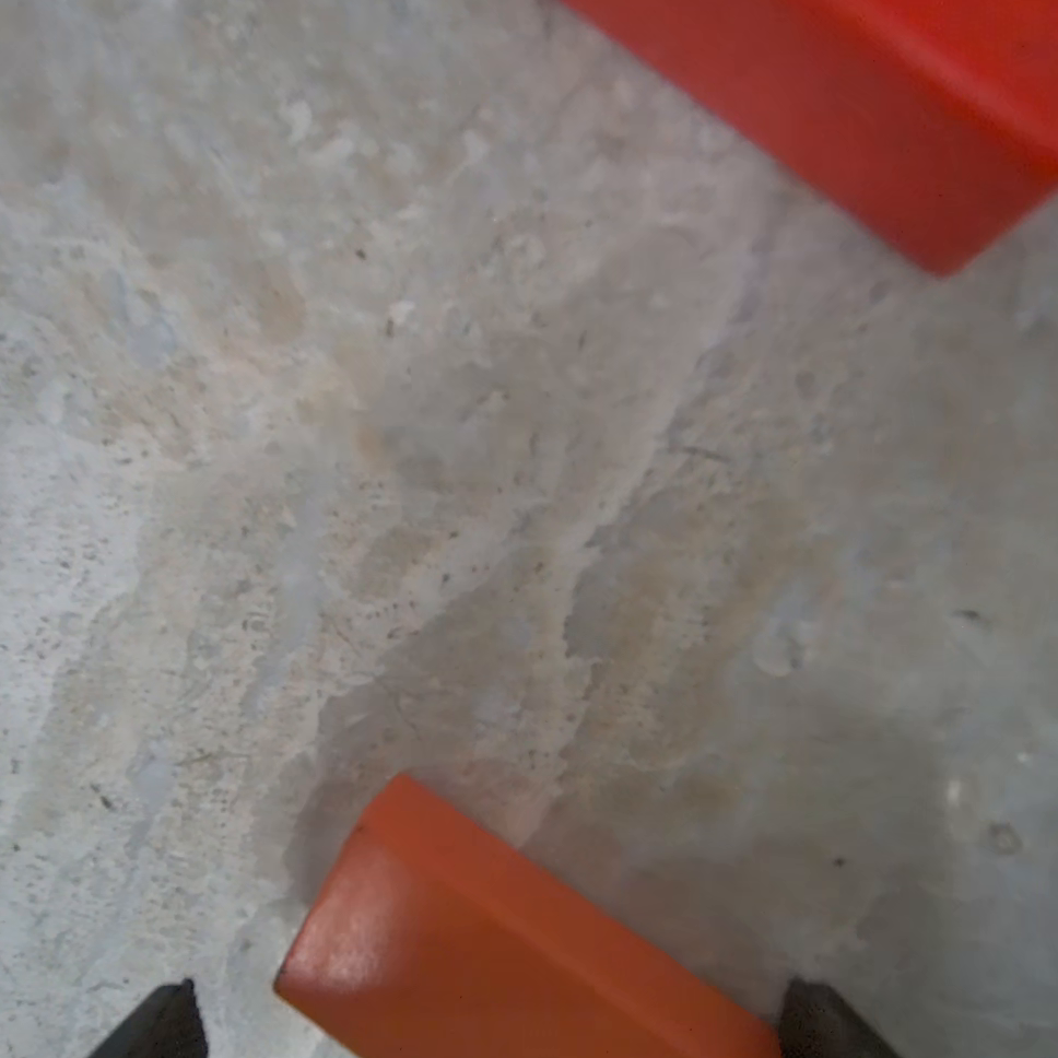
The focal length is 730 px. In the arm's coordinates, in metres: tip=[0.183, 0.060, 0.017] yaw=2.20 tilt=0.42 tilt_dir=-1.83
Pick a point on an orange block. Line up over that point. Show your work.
Orange block: at (542, 1029)
Going straight down, the gripper lands at: (478, 1032)
Offset right in the picture: about 0.008 m
Offset up in the picture: about 0.003 m
Picture right, in the arm's axes = (cos(yaw), sin(yaw)) = (cos(2.20), sin(2.20)) = (-0.589, 0.808)
Picture up, in the arm's axes = (-sin(yaw), cos(yaw)) = (-0.808, -0.589)
Move = offset right * picture right + offset up * picture up = 0.008 * (-0.589, 0.808) + 0.003 * (-0.808, -0.589) = (-0.007, 0.005) m
New position = tip + move = (0.183, 0.060) + (-0.007, 0.005) = (0.176, 0.065) m
Distance to move = sqrt((-0.007)^2 + 0.005^2) = 0.009 m
Lined up before moving (within 0.02 m)? 0.009 < 0.02, so yes
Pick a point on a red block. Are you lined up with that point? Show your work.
Red block: at (929, 49)
Going straight down, the gripper lands at: (478, 1032)
Offset right in the picture: about 0.039 m
Offset up in the picture: about 0.093 m
Picture right, in the arm's axes = (cos(yaw), sin(yaw)) = (cos(2.20), sin(2.20)) = (-0.589, 0.808)
Picture up, in the arm's axes = (-sin(yaw), cos(yaw)) = (-0.808, -0.589)
Move = offset right * picture right + offset up * picture up = 0.039 * (-0.589, 0.808) + 0.093 * (-0.808, -0.589) = (-0.098, -0.023) m
New position = tip + move = (0.183, 0.060) + (-0.098, -0.023) = (0.085, 0.037) m
Distance to move = sqrt((-0.098)^2 + (-0.023)^2) = 0.101 m
Lined up (within 0.02 m)? 0.101 >= 0.02, so no
